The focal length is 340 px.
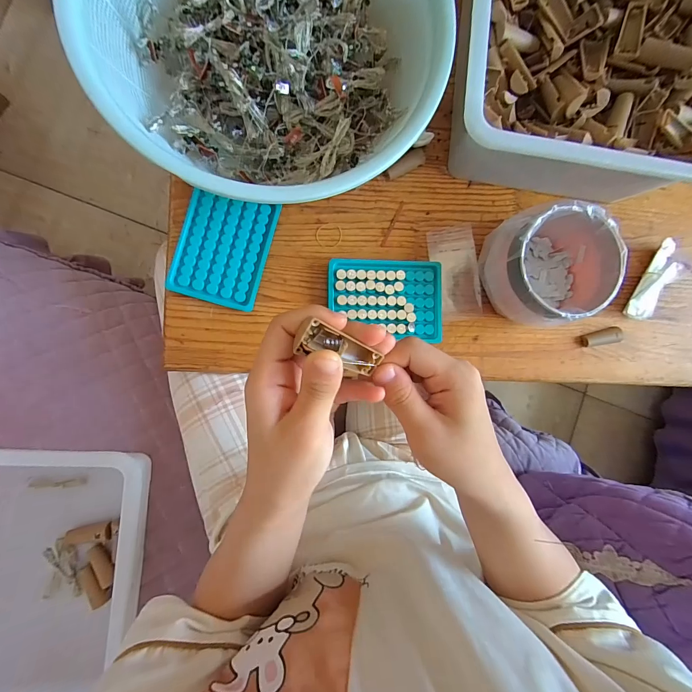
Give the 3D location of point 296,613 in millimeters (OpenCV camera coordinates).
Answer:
(-35, 190, 245)

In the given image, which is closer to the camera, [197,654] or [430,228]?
[197,654]

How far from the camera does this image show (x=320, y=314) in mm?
175

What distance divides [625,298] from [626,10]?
0.987ft

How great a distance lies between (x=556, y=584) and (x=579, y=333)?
299 mm

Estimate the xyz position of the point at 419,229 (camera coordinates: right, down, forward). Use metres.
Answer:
(0.090, -0.143, 0.422)

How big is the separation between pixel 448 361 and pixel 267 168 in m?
0.302

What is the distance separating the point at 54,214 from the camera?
858 millimetres

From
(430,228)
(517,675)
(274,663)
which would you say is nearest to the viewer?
(517,675)

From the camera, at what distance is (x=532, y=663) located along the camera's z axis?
0.650 feet

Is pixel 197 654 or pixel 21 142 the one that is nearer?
pixel 197 654

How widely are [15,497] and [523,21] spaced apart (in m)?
0.820

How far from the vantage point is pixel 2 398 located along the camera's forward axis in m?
0.438

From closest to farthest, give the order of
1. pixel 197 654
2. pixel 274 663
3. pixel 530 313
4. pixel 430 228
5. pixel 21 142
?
pixel 274 663 → pixel 197 654 → pixel 530 313 → pixel 430 228 → pixel 21 142

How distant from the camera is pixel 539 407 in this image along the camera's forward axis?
100.7cm

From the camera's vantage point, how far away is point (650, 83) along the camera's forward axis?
13.05 inches

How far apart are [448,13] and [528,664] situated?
0.492 meters

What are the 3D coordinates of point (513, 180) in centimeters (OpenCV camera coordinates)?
(21.0, -20.8, 43.3)

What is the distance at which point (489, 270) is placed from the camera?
1.268ft

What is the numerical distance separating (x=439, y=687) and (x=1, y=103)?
131.2 cm

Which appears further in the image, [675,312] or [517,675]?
[675,312]

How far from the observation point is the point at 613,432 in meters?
1.040

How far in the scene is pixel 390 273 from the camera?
396mm
